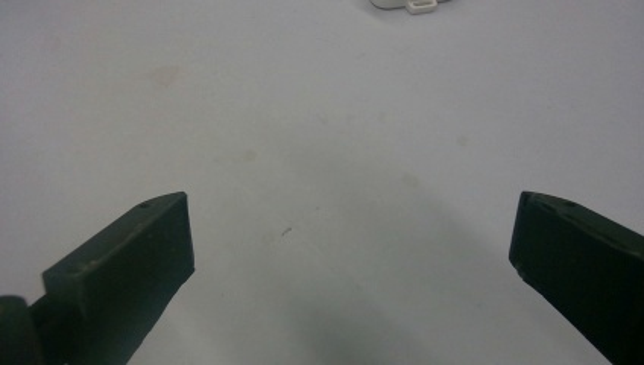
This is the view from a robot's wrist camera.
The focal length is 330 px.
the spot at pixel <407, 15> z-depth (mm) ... 249
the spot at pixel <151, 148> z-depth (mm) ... 186
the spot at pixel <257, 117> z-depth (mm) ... 197
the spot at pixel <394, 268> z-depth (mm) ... 152
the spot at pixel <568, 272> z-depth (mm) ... 74
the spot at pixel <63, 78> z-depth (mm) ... 214
